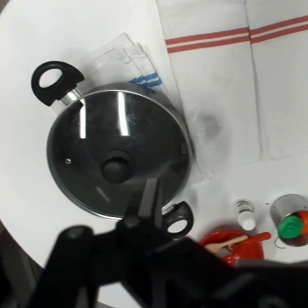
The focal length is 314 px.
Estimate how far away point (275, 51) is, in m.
0.573
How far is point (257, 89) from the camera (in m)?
0.600
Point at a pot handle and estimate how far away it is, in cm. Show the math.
Position in the image: (71, 79)
Opposite edges: (34, 94), (72, 65)
Size in pixels = sqrt((72 - 34)^2 + (94 - 65)^2) = 48 px
True size: about 7.6 cm
Depth = focal length * true size / size in pixels = 314 * 7.6 / 48 = 49.7 cm
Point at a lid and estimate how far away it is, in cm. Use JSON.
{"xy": [93, 137], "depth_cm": 51.6}
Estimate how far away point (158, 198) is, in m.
0.144
